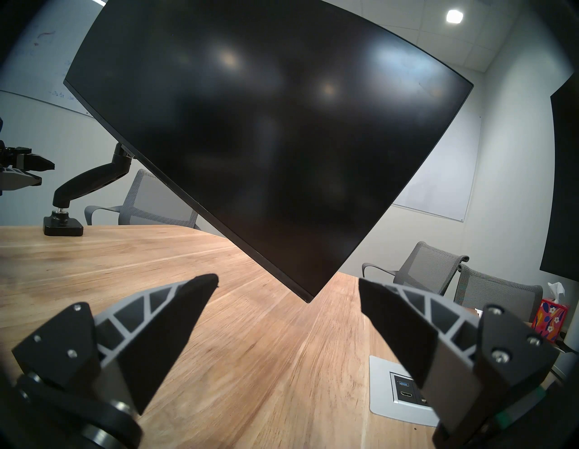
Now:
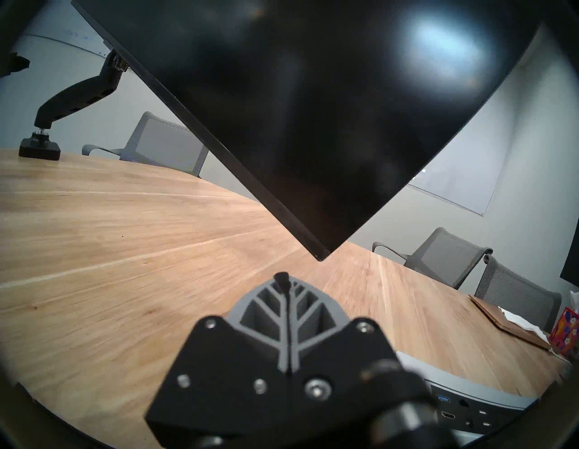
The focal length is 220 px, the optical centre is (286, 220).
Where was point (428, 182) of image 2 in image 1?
[406, 197]
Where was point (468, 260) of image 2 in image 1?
[448, 269]
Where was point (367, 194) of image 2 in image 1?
[330, 260]
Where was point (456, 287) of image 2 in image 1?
[442, 294]
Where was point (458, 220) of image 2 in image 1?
[440, 229]
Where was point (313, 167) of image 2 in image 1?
[296, 247]
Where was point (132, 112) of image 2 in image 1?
hidden
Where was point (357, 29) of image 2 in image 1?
[312, 162]
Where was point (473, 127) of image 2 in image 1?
[441, 141]
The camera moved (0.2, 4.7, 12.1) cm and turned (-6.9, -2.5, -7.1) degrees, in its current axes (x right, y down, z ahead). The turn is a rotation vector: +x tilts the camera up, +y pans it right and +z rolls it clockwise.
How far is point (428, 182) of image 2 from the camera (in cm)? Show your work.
Match in image 1: (406, 197)
Lens distortion: too large to triangulate
Depth by eye ≈ 217.3 cm
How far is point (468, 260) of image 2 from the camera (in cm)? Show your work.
Match in image 1: (448, 269)
Lens distortion: too large to triangulate
Depth by eye ≈ 92.5 cm
